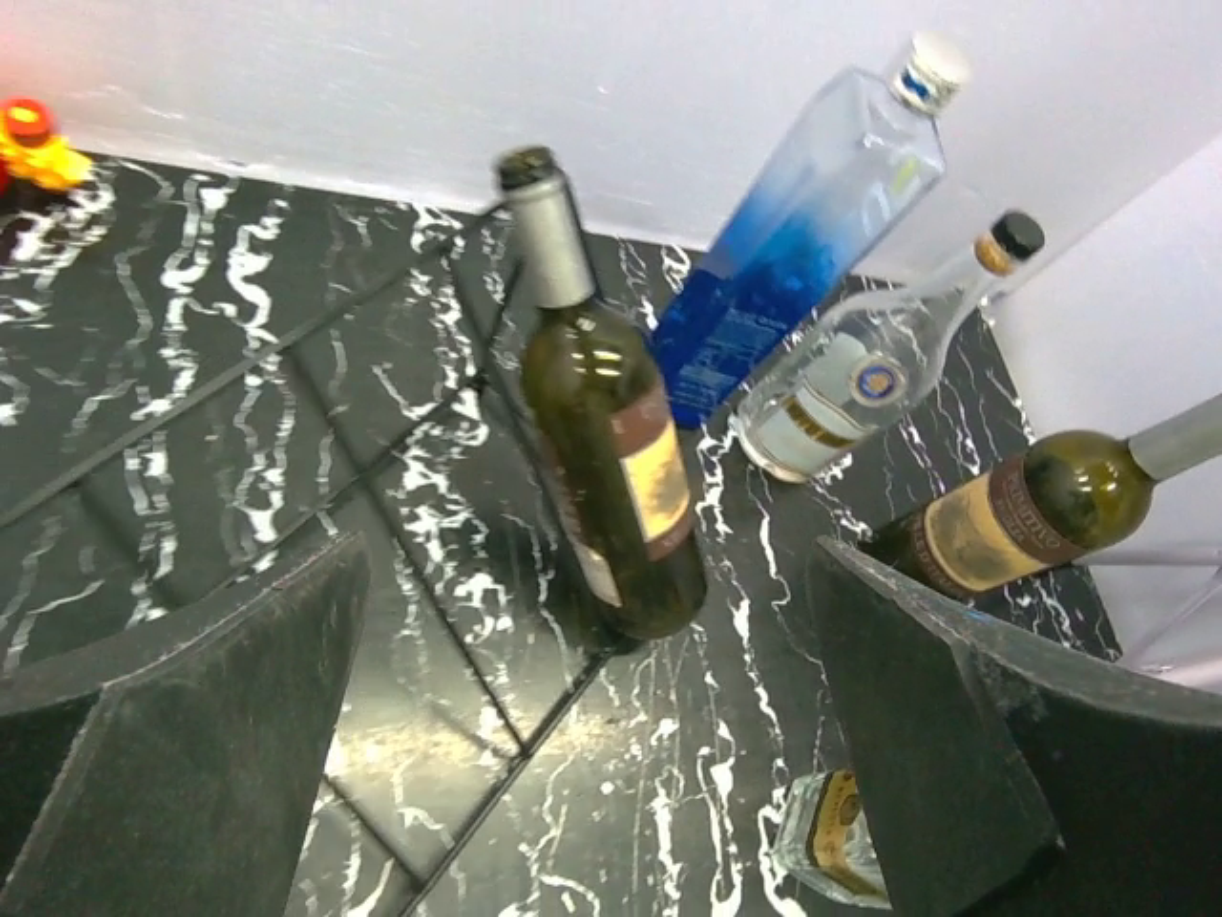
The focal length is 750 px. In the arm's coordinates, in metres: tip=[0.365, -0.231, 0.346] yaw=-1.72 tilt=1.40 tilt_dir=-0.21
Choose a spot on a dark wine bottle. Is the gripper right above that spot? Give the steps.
Dark wine bottle: at (1066, 497)
Going straight down, the gripper lands at: (376, 766)
Offset right in the image ≈ 0.344 m
Offset up in the image ≈ 0.139 m
Image right, in the arm's axes = (cos(yaw), sin(yaw)) = (cos(-1.72), sin(-1.72)) = (-0.149, -0.989)
Image up, in the arm's axes = (-sin(yaw), cos(yaw)) = (0.989, -0.149)
Move = offset right × image right + offset up × image up = 0.344 × (-0.149, -0.989) + 0.139 × (0.989, -0.149) = (0.086, -0.361) m
Target = tip + move = (0.365, -0.231) + (0.086, -0.361) = (0.451, -0.592) m
Distance to move = √(0.086² + (-0.361)²) = 0.371 m
Lined up (within 0.02 m)? 0.371 ≥ 0.02, so no
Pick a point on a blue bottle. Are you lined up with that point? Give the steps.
Blue bottle: at (860, 157)
Going straight down, the gripper lands at: (376, 766)
Offset right in the image ≈ 0.161 m
Offset up in the image ≈ 0.259 m
Image right, in the arm's axes = (cos(yaw), sin(yaw)) = (cos(-1.72), sin(-1.72)) = (-0.149, -0.989)
Image up, in the arm's axes = (-sin(yaw), cos(yaw)) = (0.989, -0.149)
Move = offset right × image right + offset up × image up = 0.161 × (-0.149, -0.989) + 0.259 × (0.989, -0.149) = (0.232, -0.198) m
Target = tip + move = (0.365, -0.231) + (0.232, -0.198) = (0.597, -0.429) m
Distance to move = √(0.232² + (-0.198)²) = 0.305 m
Lined up (within 0.02 m)? 0.305 ≥ 0.02, so no
